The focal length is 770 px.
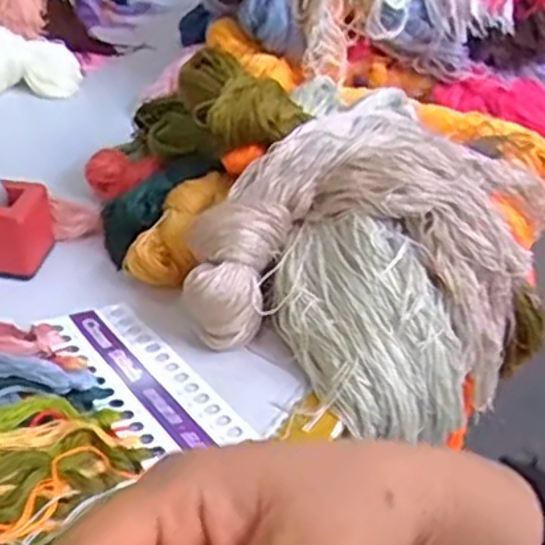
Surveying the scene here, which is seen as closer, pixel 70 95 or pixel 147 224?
pixel 147 224

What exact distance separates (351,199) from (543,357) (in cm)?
111.6

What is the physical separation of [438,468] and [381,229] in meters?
0.35

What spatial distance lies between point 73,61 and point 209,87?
40.6 cm

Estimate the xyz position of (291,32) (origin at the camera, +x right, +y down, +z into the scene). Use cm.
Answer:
(2.0, -26.1, 85.5)

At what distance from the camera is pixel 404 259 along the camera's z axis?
610 mm

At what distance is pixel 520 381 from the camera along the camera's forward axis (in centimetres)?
156.2

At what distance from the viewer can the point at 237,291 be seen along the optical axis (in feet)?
1.92

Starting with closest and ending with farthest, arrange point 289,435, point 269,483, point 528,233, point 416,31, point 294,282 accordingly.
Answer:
point 269,483
point 289,435
point 294,282
point 528,233
point 416,31

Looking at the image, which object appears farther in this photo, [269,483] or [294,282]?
[294,282]

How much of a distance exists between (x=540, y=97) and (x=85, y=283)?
1.996 feet

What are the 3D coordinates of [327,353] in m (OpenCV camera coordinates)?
(0.041, 0.061, 0.582)

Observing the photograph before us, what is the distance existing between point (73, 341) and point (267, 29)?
0.45m

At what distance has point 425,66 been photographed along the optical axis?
2.943 feet

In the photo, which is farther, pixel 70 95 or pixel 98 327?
pixel 70 95

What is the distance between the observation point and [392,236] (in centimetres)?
60.9

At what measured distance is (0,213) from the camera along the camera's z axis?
0.65 m

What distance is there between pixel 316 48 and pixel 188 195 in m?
0.28

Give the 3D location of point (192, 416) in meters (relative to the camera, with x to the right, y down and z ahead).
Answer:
(-0.059, 0.105, 0.559)

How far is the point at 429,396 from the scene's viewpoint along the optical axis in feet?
1.96

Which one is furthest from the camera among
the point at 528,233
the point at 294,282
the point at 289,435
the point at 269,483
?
the point at 528,233

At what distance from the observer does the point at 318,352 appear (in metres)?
0.59

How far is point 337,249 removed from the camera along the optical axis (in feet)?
1.98
